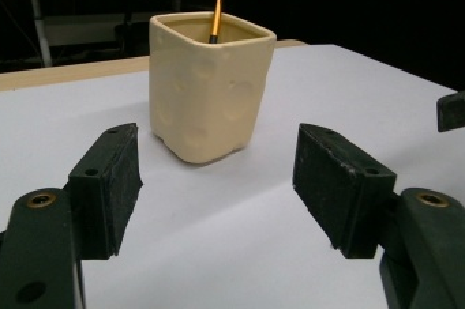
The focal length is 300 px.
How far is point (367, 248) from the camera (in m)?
0.078
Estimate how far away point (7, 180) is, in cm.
22.7
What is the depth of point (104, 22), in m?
1.560
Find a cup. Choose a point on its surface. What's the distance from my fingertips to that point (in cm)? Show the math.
Where the fingertips would meet: pixel (222, 165), depth ~ 11.4 cm
Cup: pixel (206, 75), depth ~ 20.6 cm
Forward = object depth - fingertip depth = 20.6 - 11.4 = 9.2 cm
Right of the fingertips ~ -0.3 cm
Down from the fingertips ~ -5.6 cm
Total distance = sqrt(forward**2 + right**2 + down**2) = sqrt(9.2**2 + (-0.3)**2 + (-5.6)**2) = 10.8 cm
